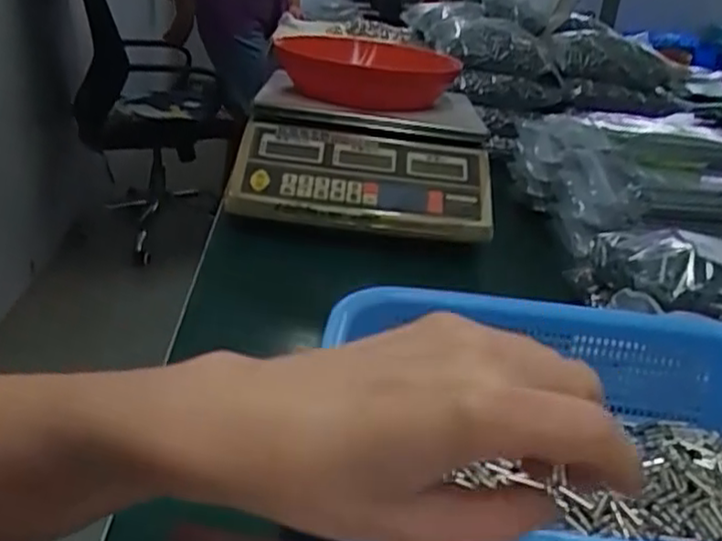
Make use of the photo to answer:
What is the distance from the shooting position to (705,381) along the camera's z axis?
0.45m

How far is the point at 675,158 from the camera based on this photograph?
2.295 feet

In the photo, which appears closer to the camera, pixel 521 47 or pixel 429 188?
pixel 429 188

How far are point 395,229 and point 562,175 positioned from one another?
209mm

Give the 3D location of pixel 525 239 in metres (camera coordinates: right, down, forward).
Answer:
(0.184, -0.034, 0.783)

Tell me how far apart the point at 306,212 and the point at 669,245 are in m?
0.31

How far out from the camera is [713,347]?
0.44 m

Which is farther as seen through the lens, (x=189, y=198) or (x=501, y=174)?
(x=189, y=198)

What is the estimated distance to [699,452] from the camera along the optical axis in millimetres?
426

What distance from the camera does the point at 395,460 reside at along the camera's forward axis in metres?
0.18

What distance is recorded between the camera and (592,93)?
98.4 centimetres

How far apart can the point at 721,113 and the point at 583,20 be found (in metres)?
0.54

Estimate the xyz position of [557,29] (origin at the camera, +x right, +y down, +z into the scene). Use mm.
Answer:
(308, -377, 1092)

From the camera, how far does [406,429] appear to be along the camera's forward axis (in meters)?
0.18

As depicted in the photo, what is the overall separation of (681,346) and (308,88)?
1.493 ft

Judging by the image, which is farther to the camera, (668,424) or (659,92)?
(659,92)

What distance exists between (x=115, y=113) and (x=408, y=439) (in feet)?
6.50

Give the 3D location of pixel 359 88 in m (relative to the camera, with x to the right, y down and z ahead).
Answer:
(-0.001, -0.183, 0.702)

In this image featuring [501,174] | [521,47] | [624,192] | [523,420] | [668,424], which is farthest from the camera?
[501,174]

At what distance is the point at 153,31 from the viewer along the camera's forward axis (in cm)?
230.2

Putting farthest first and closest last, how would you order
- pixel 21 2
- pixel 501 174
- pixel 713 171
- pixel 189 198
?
1. pixel 189 198
2. pixel 21 2
3. pixel 501 174
4. pixel 713 171

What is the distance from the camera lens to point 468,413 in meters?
0.18

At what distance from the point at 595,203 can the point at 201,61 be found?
5.317ft
